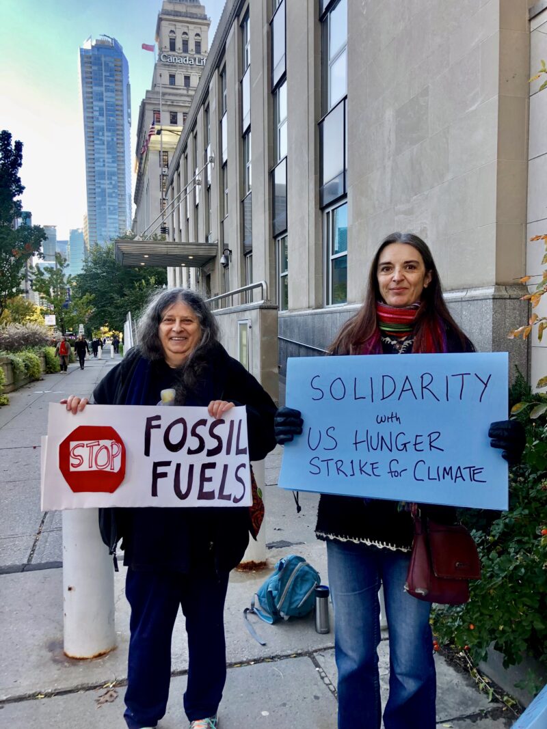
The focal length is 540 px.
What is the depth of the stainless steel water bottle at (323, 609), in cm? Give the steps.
Edges: (322, 585), (322, 634)
Physical span ≈ 29.2 cm
Span in the image = 634 - 585 = 49 px
Depth = focal length × physical span / span in the image = 540 × 29.2 / 49 = 321.8 cm
